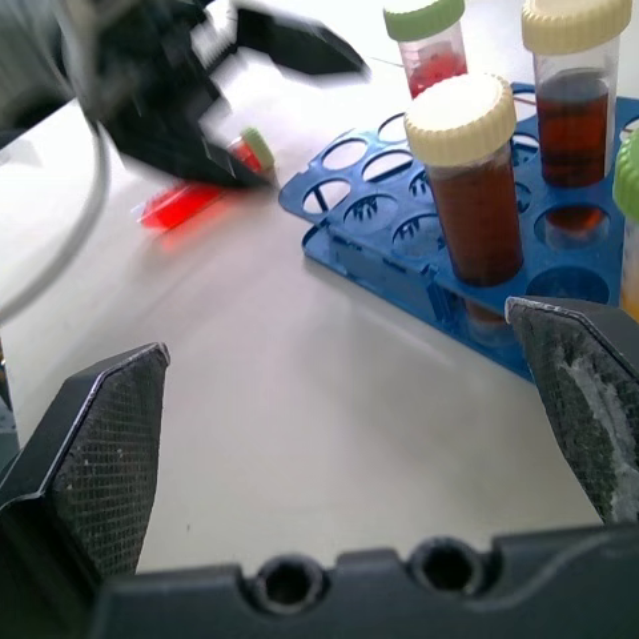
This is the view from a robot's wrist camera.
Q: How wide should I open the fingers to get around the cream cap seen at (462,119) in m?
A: 0.034 meters.
